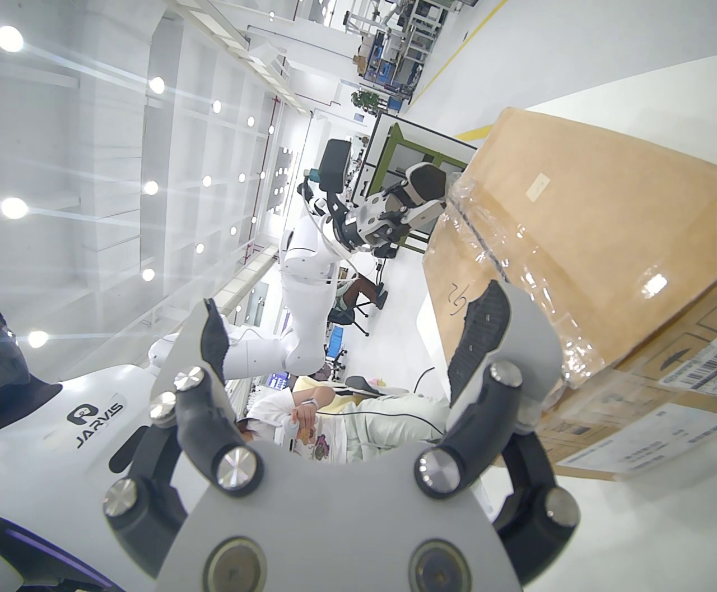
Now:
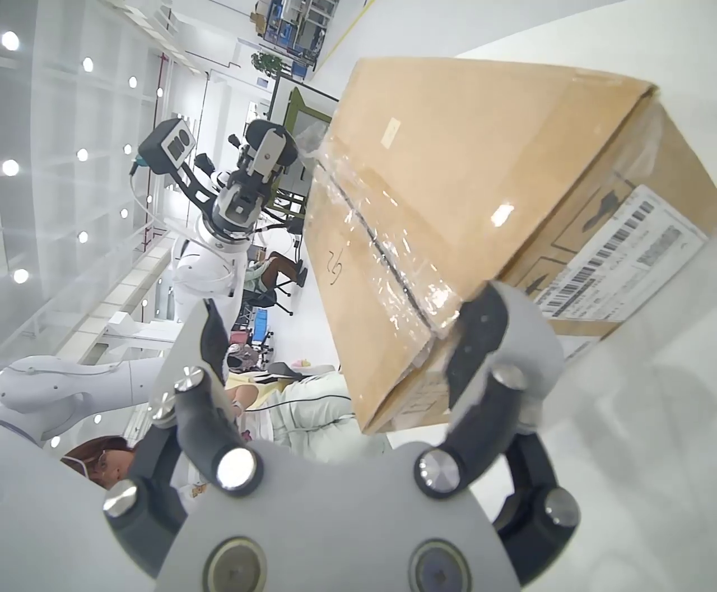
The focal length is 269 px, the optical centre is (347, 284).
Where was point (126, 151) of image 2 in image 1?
[240, 179]
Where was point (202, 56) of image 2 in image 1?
[308, 97]
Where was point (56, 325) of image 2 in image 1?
[168, 318]
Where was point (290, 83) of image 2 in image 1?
[390, 119]
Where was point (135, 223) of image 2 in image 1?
[240, 239]
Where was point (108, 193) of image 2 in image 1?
[224, 213]
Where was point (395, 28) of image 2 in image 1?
[491, 61]
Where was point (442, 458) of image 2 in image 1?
on the gripper
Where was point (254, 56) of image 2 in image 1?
[354, 94]
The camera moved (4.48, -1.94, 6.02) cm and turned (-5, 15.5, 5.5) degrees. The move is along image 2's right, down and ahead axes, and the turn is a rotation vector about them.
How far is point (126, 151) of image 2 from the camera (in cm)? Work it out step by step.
Match in image 1: (240, 179)
Lens distortion: too large to triangulate
Depth ≈ 504.8 cm
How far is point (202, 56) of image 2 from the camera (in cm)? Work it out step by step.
Match in image 1: (308, 97)
Lens distortion: too large to triangulate
Depth ≈ 525.2 cm
